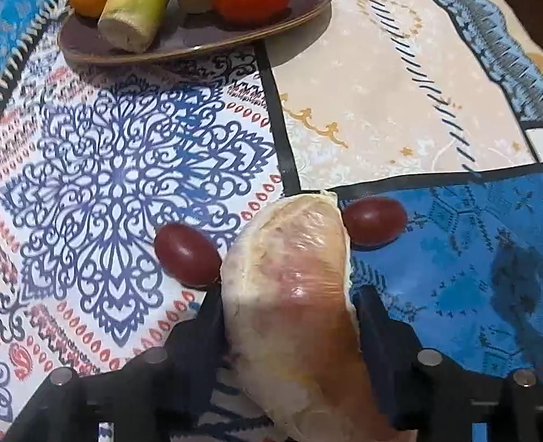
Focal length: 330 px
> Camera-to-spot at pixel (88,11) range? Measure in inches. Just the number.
6.6
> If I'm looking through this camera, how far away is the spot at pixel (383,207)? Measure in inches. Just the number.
4.8
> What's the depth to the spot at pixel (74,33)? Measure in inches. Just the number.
6.7
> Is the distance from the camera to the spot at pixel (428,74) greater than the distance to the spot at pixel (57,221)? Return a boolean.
true
